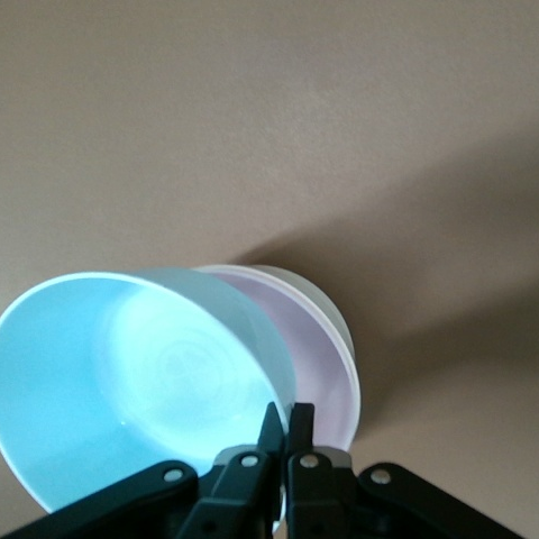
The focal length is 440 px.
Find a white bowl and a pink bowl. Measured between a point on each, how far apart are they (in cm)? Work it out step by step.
White bowl: pixel (330, 308), depth ≈ 22.5 cm
Pink bowl: pixel (326, 358), depth ≈ 22.6 cm
Difference in the image plane ≈ 2.6 cm
Depth difference = 22.6 − 22.5 = 0.1 cm
Straight-line distance = √(difference in the image plane² + depth difference²) = √(2.6² + 0.1²) = 2.6 cm
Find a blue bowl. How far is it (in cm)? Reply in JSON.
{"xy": [128, 382], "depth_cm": 19.2}
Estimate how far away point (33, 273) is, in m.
0.28
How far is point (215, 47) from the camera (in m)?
0.22
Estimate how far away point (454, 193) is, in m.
0.20
